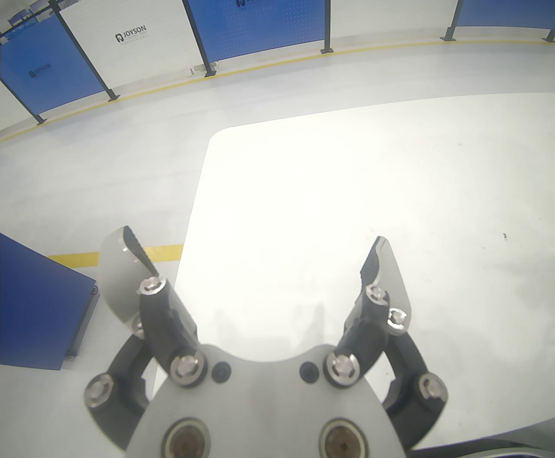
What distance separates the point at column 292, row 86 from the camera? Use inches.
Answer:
83.3 inches
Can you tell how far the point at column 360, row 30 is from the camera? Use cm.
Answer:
231.2 centimetres
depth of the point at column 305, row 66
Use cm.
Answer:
235.2 centimetres
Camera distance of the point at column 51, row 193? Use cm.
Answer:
185.4 centimetres
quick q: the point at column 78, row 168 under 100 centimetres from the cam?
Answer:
Nope
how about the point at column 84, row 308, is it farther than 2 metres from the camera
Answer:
Nope
